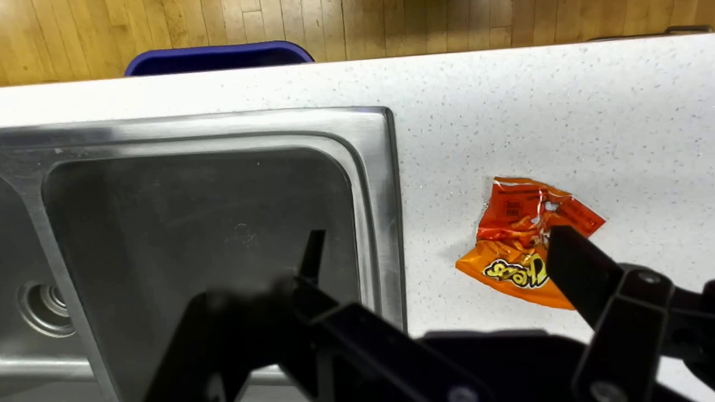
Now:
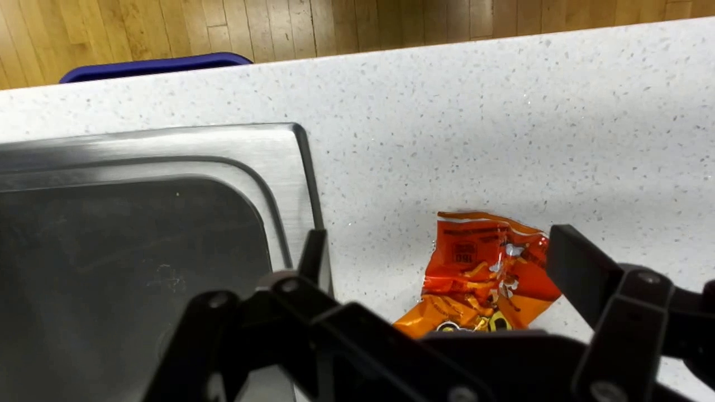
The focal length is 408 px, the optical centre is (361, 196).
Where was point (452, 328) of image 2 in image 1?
[502, 264]
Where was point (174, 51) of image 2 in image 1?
[210, 34]
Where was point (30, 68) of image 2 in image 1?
[72, 47]
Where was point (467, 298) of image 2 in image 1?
[513, 242]
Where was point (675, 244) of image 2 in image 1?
[672, 206]
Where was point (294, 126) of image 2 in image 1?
[384, 109]
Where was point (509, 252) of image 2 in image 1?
[548, 208]
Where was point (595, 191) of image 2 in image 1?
[614, 164]
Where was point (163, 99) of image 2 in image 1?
[283, 85]
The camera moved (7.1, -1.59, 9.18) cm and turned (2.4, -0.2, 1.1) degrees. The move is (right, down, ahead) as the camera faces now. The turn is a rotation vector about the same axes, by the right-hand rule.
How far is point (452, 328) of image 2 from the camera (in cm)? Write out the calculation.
In image 1: (502, 264)
Lens distortion: small
Corrected for the turn = (502, 264) rotated by (-2.4, 0.2, -1.1) degrees = (506, 279)
Parallax in x = 506 − 452 = 54 px
Pixels from centre = 506 − 361 = 145 px
Depth = (focal length × move right − pixels from centre × move ahead) ÷ parallax = (408 × 7.1 − 145 × 9.18) ÷ 54 = (2896.8 − 1331.1) ÷ 54 = 1565.7 ÷ 54 = 29.0 cm
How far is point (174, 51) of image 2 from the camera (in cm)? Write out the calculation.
In image 1: (210, 34)
Lens distortion: small
Corrected for the turn = (210, 34) rotated by (-2.4, 0.2, -1.1) degrees = (211, 57)
Parallax in x = 211 − 174 = 37 px
Pixels from centre = 211 − 361 = -150 px
Depth = (focal length × move right − pixels from centre × move ahead) ÷ parallax = (408 × 7.1 − (-150) × 9.18) ÷ 37 = (2896.8 − (-1377)) ÷ 37 = 4273.8 ÷ 37 = 115.5 cm
